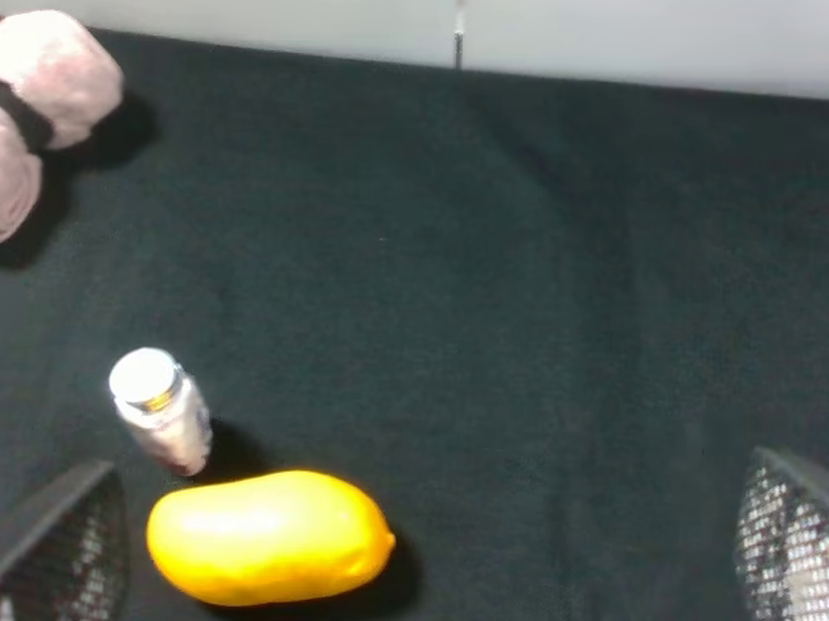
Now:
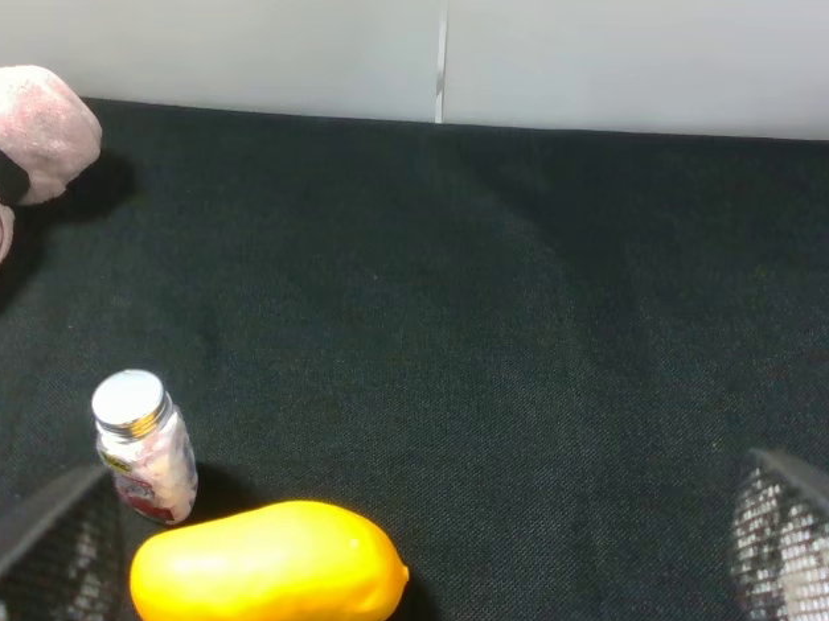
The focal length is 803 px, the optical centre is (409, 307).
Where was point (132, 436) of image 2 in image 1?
[149, 410]
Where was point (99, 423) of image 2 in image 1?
[117, 399]
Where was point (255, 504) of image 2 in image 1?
[262, 461]
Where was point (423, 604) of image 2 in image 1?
[409, 562]
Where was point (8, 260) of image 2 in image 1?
[37, 208]
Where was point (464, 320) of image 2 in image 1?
[467, 288]
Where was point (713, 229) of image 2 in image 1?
[722, 200]
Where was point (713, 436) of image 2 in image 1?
[691, 417]
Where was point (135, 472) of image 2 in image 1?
[153, 435]
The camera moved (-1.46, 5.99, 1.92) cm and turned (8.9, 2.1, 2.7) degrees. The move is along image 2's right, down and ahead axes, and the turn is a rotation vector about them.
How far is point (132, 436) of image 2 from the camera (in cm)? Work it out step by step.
Same point in image 1: (149, 410)
Lens distortion: small
Corrected for the turn = (149, 410) rotated by (-8.9, -2.1, -2.7) degrees = (115, 556)
Parallax in y = 556 − 436 = 120 px
Pixels from centre = 556 − 307 = 249 px
Depth = (focal length × move down − pixels from centre × move ahead) ÷ parallax = (803 × 5.99 − 249 × 1.92) ÷ 120 = (4809.97 − 478.08) ÷ 120 = 4331.89 ÷ 120 = 36.1 cm
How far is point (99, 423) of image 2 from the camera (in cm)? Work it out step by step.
Same point in image 1: (117, 399)
Lens distortion: small
Corrected for the turn = (117, 399) rotated by (-8.9, -2.1, -2.7) degrees = (81, 546)
Parallax in y = 546 − 423 = 123 px
Pixels from centre = 546 − 307 = 239 px
Depth = (focal length × move down − pixels from centre × move ahead) ÷ parallax = (803 × 5.99 − 239 × 1.92) ÷ 123 = (4809.97 − 458.88) ÷ 123 = 4351.09 ÷ 123 = 35.4 cm
